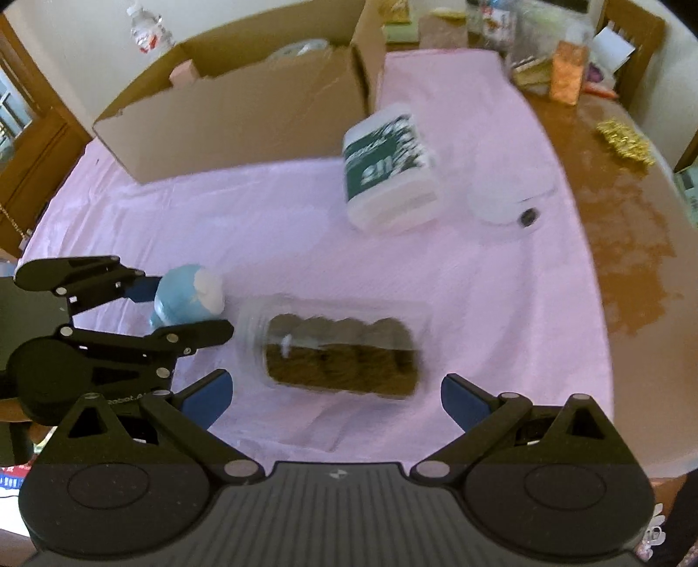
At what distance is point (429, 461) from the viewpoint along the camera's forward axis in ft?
0.191

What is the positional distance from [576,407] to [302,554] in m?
0.079

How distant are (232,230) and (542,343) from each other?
23.3cm

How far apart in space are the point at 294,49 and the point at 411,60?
0.491ft

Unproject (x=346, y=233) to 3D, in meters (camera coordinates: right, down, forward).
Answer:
(0.006, -0.046, 0.220)

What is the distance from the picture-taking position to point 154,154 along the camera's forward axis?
0.272 meters

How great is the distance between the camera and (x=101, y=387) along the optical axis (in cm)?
11.4

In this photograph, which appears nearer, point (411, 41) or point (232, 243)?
point (232, 243)

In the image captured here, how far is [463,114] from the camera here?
10.13 inches

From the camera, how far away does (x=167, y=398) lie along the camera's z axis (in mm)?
86

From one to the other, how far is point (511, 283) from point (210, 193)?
260 millimetres

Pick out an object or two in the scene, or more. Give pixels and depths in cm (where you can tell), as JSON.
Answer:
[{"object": "bare wooden table", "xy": [628, 227]}, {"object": "jar", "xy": [340, 348], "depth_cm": 13.9}]

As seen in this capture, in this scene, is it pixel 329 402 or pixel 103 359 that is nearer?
pixel 103 359

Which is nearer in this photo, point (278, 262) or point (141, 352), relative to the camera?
point (141, 352)

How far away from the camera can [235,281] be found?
22.3cm

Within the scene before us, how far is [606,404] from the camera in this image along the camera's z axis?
0.132 metres

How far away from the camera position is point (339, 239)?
0.718 feet

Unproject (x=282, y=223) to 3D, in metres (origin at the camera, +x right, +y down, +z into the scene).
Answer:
(-0.042, -0.057, 0.237)
